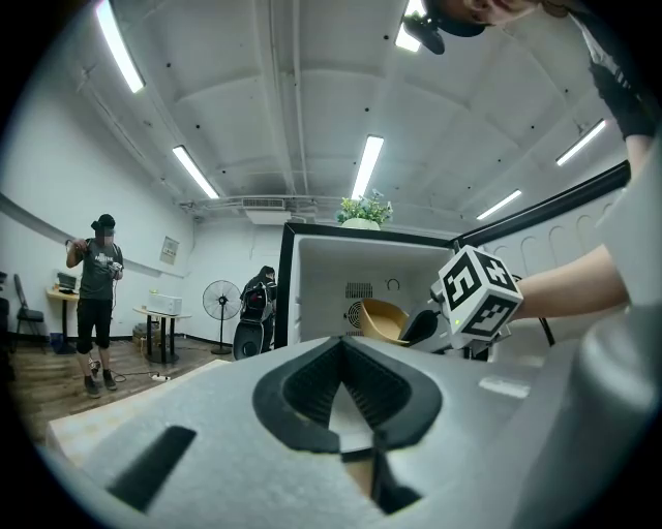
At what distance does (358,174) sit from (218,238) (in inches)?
140.59

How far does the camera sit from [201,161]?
1.987 meters

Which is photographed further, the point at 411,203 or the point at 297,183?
the point at 411,203

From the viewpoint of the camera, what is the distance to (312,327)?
0.425 meters

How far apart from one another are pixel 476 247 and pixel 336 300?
0.388 m

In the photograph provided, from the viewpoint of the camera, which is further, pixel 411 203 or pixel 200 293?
pixel 411 203

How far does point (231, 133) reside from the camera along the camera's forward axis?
178.1 centimetres

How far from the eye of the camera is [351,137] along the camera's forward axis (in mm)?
2157

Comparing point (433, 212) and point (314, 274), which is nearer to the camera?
point (314, 274)

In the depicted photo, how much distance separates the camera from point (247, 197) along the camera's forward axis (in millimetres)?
2736

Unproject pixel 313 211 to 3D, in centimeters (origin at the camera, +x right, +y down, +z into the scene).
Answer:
(-42.0, -110.5, 319.9)

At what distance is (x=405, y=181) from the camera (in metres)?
3.097

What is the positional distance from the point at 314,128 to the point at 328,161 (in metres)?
0.708

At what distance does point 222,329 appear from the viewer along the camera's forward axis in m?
2.846

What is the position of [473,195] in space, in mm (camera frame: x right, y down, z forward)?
(3806, -1847, 3219)

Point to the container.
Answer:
(382, 318)

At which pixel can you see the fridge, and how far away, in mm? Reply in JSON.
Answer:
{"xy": [331, 280], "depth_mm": 472}

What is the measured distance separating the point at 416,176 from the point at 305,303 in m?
3.719

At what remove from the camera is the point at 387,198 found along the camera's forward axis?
12.197 ft
